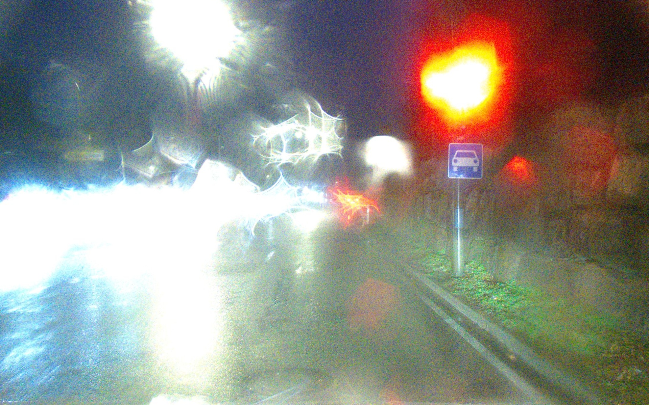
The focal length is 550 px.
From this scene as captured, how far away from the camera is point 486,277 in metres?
9.30

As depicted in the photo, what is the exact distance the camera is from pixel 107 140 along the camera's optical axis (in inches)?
742

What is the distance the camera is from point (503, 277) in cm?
894

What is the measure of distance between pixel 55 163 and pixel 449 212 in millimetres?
14302

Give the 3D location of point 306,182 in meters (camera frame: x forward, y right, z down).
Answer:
(70.66, -3.07, -2.10)

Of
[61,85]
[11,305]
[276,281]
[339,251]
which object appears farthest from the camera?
[61,85]

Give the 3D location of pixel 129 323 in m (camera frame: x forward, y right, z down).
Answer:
(6.66, -2.44, 1.45)

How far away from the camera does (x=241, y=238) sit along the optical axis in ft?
68.3

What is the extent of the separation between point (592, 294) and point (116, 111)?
55.3ft

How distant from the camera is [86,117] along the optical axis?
18.5 meters

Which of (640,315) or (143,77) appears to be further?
(143,77)

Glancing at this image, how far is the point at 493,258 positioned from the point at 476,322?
8.02ft

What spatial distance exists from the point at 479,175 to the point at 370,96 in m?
13.2

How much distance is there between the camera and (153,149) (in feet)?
62.9

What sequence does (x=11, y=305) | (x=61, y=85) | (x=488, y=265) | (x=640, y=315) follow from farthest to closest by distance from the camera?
(x=61, y=85)
(x=488, y=265)
(x=11, y=305)
(x=640, y=315)

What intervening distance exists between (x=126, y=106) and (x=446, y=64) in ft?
42.9

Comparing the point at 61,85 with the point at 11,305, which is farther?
the point at 61,85

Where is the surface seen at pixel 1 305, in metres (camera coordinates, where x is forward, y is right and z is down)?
(7.56, -4.55, 1.41)

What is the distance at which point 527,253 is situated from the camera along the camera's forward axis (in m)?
8.25

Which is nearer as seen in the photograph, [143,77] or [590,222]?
[590,222]

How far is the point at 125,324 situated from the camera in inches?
262

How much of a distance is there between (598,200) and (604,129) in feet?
2.50

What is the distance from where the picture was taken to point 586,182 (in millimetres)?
6442
